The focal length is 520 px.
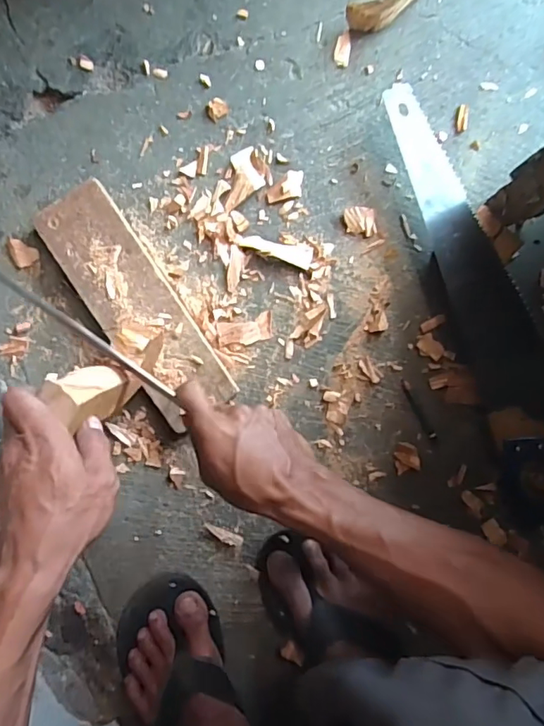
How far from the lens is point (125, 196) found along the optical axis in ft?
1.855

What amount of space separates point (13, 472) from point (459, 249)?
459 mm

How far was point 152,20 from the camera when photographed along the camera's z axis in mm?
563

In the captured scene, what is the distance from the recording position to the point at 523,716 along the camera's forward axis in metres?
0.200

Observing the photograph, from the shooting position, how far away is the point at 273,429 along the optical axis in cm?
43.4

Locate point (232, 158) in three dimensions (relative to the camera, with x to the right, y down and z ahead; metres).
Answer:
(-0.043, -0.223, 0.563)

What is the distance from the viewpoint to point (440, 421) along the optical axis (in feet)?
1.859

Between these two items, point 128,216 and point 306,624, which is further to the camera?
point 128,216

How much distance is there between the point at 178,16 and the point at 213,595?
63.5 cm

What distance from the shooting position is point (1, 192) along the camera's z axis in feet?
1.849

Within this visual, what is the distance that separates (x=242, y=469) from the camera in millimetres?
408

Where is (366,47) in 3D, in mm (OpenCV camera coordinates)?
(105, -348, 569)

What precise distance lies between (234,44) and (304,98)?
0.096 meters

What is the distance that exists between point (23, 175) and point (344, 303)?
14.90 inches

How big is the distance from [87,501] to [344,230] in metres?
0.383

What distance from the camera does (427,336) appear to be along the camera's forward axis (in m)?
0.571

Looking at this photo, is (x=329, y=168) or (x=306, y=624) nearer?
(x=306, y=624)

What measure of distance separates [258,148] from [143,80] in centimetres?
14.7

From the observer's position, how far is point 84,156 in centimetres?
56.4

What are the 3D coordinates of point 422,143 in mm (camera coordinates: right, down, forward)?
(156, -227, 534)
